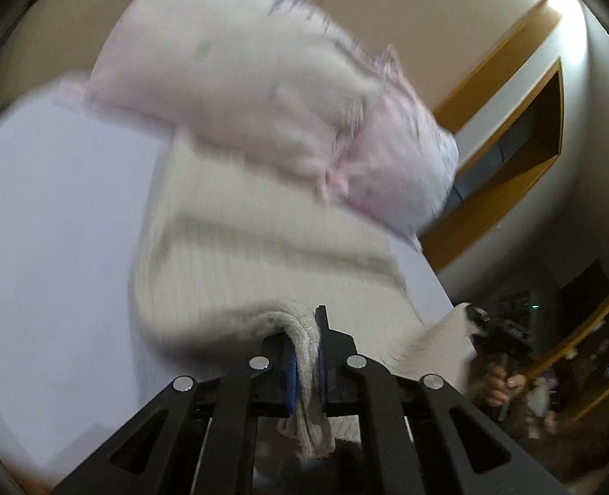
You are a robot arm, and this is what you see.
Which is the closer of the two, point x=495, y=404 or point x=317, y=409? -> point x=317, y=409
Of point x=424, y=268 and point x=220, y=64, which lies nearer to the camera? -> point x=220, y=64
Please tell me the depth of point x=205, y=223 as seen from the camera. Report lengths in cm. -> 25.9 centimetres
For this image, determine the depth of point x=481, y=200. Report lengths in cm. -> 164.9 centimetres
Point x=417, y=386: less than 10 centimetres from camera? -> yes
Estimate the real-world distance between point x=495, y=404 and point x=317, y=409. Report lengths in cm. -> 36.0 centimetres
